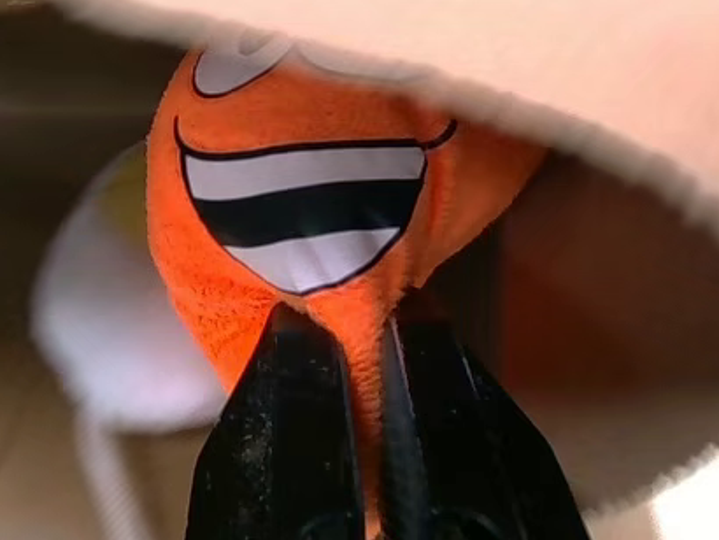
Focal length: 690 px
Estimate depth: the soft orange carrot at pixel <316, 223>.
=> About 0.090 m.
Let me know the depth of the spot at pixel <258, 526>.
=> About 0.062 m.
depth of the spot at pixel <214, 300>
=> About 0.097 m.
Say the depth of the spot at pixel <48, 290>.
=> About 0.140 m.
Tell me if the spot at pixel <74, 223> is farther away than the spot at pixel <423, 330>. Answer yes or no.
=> Yes.
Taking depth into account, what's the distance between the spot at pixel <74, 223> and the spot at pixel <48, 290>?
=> About 0.015 m.
